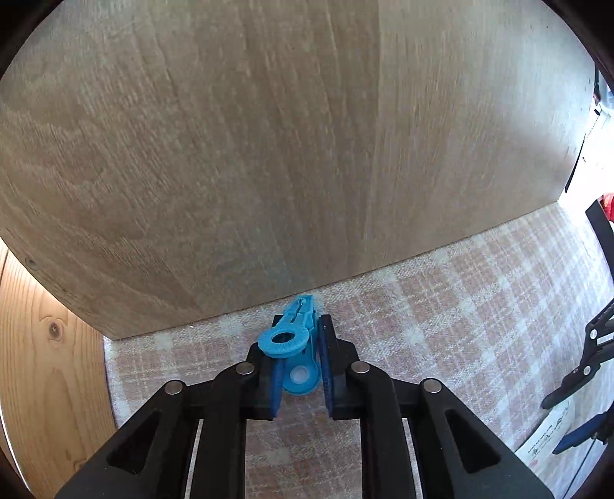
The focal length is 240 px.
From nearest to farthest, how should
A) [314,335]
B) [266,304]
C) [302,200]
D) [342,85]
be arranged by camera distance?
[342,85]
[302,200]
[314,335]
[266,304]

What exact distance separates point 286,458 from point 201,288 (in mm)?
96

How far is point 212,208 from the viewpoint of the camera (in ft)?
0.234

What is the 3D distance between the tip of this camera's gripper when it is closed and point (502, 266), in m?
0.157

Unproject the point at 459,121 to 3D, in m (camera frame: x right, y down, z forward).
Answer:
(0.063, -0.057, 0.068)

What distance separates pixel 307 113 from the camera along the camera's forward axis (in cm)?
5.7

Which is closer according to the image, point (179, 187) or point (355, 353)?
point (179, 187)

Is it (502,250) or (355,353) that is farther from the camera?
(502,250)

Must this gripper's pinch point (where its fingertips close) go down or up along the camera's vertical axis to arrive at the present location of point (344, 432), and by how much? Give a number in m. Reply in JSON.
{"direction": "down", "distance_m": 0.052}

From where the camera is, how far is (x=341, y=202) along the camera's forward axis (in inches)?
3.43

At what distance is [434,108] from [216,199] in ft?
0.274

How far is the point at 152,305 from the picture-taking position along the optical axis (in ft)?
0.318

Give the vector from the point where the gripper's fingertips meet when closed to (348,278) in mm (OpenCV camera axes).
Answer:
(26, -24, 2)

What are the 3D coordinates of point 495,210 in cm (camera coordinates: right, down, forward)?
(14.6, -3.7, 13.2)

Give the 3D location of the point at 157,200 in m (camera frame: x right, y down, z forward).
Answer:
(-0.045, -0.019, 0.061)

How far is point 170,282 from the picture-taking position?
90mm

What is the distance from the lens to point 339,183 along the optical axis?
0.080 metres

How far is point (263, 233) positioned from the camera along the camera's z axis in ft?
0.284

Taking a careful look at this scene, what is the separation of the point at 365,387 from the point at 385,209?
0.072 meters

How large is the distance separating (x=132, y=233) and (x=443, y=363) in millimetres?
161

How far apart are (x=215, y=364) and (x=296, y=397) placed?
4.6 centimetres

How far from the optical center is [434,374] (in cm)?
10.6

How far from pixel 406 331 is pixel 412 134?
0.100 metres

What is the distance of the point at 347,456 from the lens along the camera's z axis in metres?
0.088

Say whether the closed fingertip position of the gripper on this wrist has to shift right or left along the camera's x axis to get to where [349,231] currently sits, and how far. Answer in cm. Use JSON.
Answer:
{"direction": "right", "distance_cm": 2.0}

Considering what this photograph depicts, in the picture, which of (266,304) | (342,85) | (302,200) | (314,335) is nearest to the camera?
(342,85)

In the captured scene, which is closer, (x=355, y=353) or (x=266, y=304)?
(x=355, y=353)
